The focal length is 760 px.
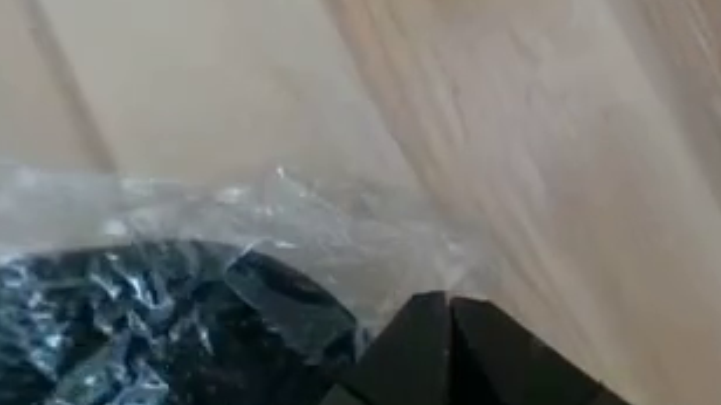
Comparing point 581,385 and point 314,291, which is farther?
point 314,291

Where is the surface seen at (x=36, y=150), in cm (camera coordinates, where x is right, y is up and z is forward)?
(-5.4, 0.9, 12.8)

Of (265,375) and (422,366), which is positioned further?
(265,375)

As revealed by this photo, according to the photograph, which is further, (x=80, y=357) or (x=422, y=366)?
(x=80, y=357)

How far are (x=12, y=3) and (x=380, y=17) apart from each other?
63 millimetres

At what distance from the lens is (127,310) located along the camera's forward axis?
0.400ft

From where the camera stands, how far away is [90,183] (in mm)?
127

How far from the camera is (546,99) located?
128 millimetres

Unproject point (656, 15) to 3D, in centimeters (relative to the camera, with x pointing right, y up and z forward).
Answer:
(5.1, 3.2, 12.8)

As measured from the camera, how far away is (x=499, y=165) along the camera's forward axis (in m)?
0.127

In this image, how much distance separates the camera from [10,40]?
5.09 inches

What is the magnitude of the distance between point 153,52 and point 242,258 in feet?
0.127

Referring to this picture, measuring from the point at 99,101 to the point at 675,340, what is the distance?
4.09 inches

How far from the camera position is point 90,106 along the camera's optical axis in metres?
0.128

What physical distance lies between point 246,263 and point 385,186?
1.02 inches

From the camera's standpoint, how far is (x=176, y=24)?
0.424ft

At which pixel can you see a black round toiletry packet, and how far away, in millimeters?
(71, 364), 121 millimeters

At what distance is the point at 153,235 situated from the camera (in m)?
0.126
